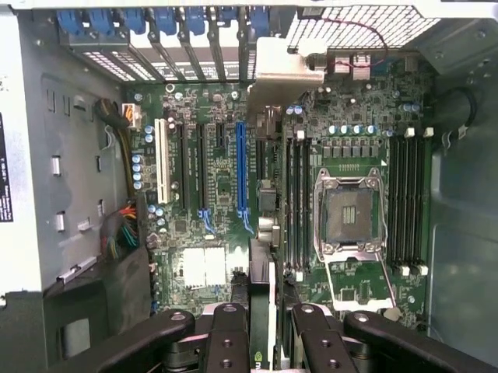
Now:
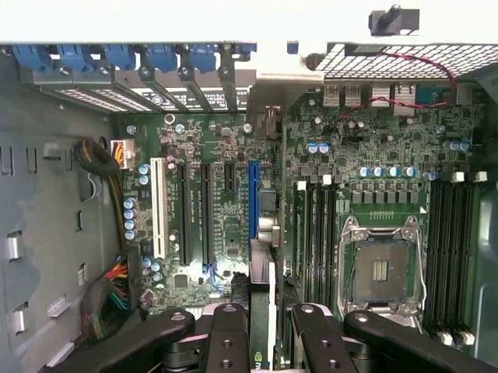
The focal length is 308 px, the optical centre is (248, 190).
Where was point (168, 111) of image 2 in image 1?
[169, 81]
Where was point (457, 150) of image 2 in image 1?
[410, 111]
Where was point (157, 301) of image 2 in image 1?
[161, 244]
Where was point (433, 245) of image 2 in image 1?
[392, 192]
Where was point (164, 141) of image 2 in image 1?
[166, 106]
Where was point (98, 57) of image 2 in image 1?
[118, 25]
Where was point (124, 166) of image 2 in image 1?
[133, 125]
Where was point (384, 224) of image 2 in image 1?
[351, 175]
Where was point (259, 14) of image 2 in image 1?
out of view
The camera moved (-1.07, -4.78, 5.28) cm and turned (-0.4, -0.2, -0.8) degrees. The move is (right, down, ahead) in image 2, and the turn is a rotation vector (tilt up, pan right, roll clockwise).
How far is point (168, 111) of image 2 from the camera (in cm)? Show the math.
Match in image 1: (169, 81)
Lens distortion: small
Without the rotation = (169, 81) rotated by (0.4, 0.2, 0.8) degrees = (171, 78)
Disparity in y = 78 - 111 = -33 px
Pixels from centre = 78 - 190 = -112 px
Depth = (focal length · move down - pixels from centre · move ahead) / disparity = (308 · (-4.78) - (-112) · 5.28) / (-33) = (-1472.24 - (-591.36)) / (-33) = -880.88 / (-33) = 26.7 cm
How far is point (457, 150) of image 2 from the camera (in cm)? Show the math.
Match in image 1: (410, 111)
Lens distortion: small
Without the rotation = (410, 111) rotated by (0.4, 0.2, 0.8) degrees = (413, 111)
Disparity in x = 413 - 457 = -44 px
Pixels from centre = 413 - 248 = 165 px
Depth = (focal length · move right - pixels from centre · move ahead) / disparity = (308 · (-1.07) - 165 · 5.28) / (-44) = (-329.56 - 871.2) / (-44) = -1200.76 / (-44) = 27.3 cm
